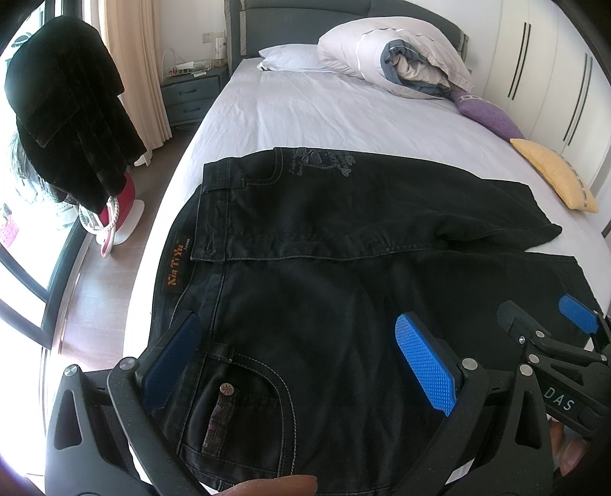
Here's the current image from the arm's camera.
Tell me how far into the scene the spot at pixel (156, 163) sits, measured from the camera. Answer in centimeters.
Approximately 147.1 cm.
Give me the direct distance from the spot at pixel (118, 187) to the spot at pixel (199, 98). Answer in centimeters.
Roughly 119.8 cm in a straight line.
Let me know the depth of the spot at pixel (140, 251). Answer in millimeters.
I'd estimate 1013 mm.
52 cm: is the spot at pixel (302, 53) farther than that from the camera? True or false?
True
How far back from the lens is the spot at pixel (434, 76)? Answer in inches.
I'd estimate 36.0 in.
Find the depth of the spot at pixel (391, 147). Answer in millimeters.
I'd estimate 538 mm.
